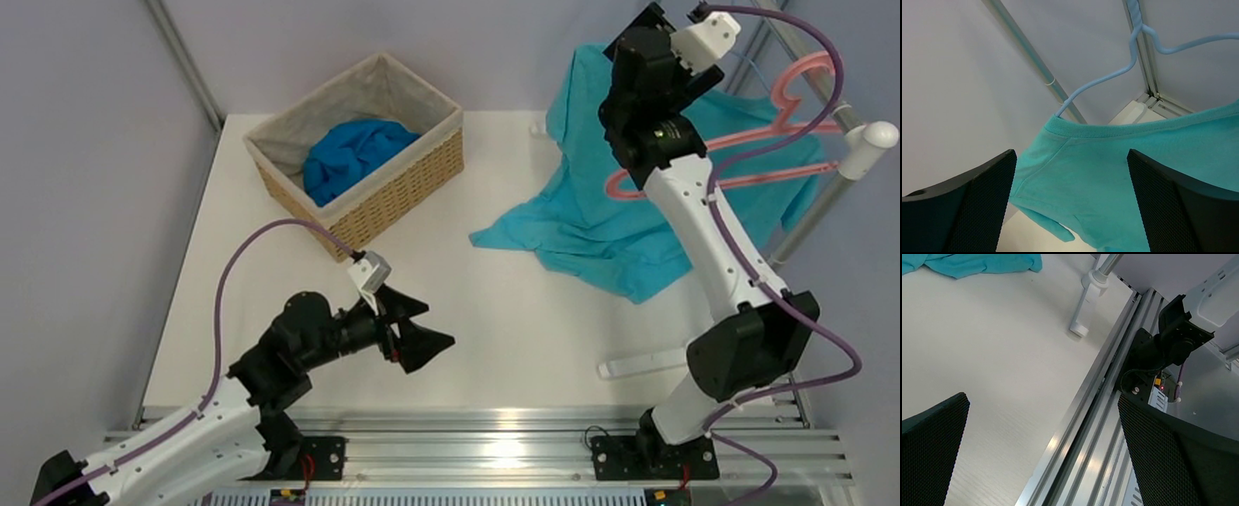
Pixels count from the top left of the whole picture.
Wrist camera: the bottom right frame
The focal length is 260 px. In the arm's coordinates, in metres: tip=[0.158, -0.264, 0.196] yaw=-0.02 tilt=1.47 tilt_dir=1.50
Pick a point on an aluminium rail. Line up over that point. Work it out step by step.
Aluminium rail: at (1098, 404)
Spot straight below the gripper: (970, 466)
Offset right in the image ≈ 0.190 m
Offset up in the image ≈ 0.116 m
Image right, in the arm's axes = (cos(yaw), sin(yaw)) = (cos(-0.02), sin(-0.02)) = (1.000, -0.020)
Image up, in the arm's axes = (-sin(yaw), cos(yaw)) = (0.020, 1.000)
Move = offset right × image right + offset up × image up = 0.190 × (1.000, -0.020) + 0.116 × (0.020, 1.000) = (0.192, 0.112) m
Target = tip + move = (0.158, -0.264) + (0.192, 0.112) = (0.350, -0.152) m
Distance to move = √(0.192² + 0.112²) = 0.222 m
Lined up to begin with (within 0.02 m)? 0.222 ≥ 0.02, so no
